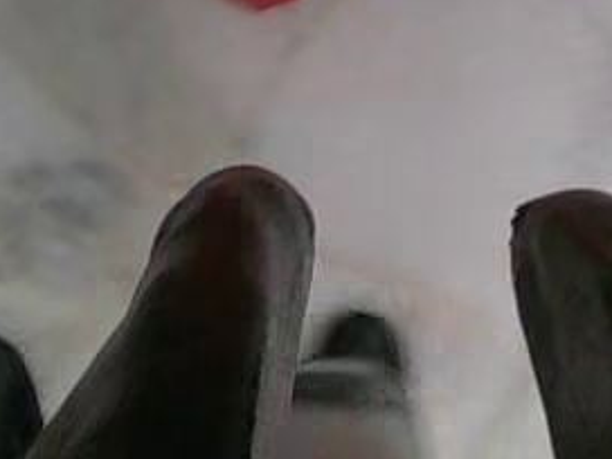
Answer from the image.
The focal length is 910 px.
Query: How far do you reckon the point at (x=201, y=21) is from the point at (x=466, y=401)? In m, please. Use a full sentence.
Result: The real-world distance between the point at (x=201, y=21) and the point at (x=466, y=401) is approximately 0.33 meters.
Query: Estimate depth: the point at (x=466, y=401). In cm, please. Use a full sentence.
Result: The depth of the point at (x=466, y=401) is 64 centimeters.
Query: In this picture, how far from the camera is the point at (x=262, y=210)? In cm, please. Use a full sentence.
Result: In camera coordinates, the point at (x=262, y=210) has a depth of 9 centimeters.
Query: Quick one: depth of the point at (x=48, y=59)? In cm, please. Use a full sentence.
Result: Along the camera's viewing axis, the point at (x=48, y=59) is 68 centimeters out.
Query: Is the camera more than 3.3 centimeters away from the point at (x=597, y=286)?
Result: yes
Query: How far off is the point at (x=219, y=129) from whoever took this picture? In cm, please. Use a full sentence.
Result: The depth of the point at (x=219, y=129) is 66 centimeters.
